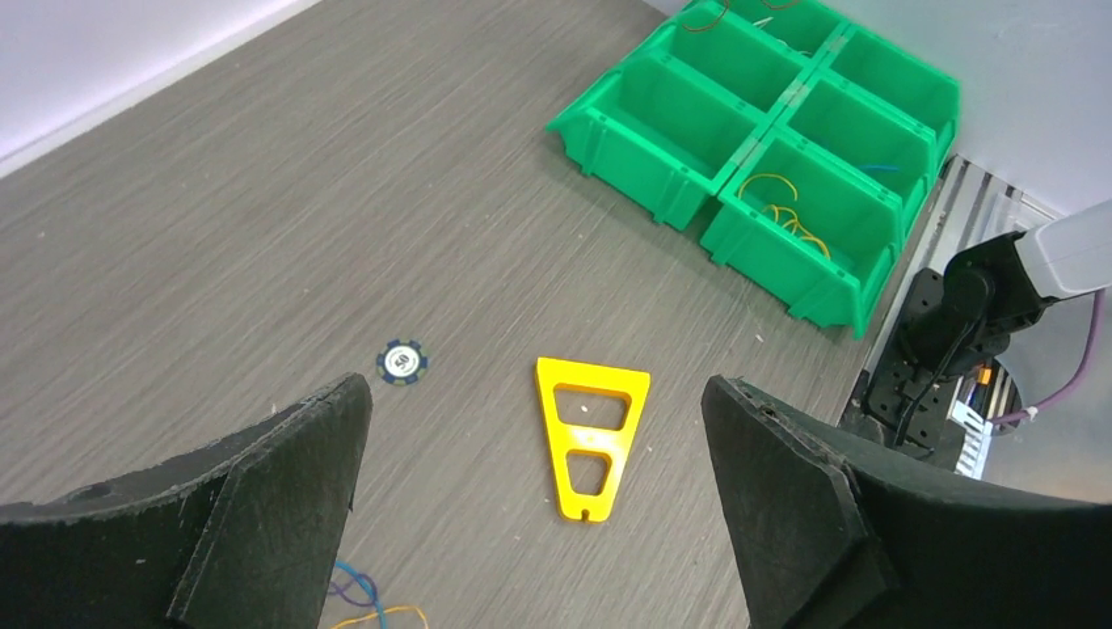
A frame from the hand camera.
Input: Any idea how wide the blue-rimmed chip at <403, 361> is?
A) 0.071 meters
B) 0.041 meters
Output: B) 0.041 meters
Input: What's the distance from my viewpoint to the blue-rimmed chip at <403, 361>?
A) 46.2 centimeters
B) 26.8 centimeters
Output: A) 46.2 centimeters
